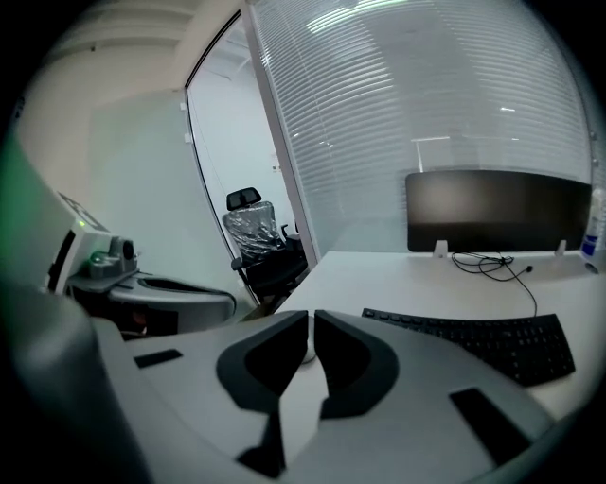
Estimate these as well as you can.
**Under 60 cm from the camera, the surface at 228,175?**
nope

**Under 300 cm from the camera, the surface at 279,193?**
yep

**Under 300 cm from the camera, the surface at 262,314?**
yep

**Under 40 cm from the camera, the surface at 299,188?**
nope

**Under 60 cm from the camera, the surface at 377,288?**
yep

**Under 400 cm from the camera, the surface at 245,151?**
yep

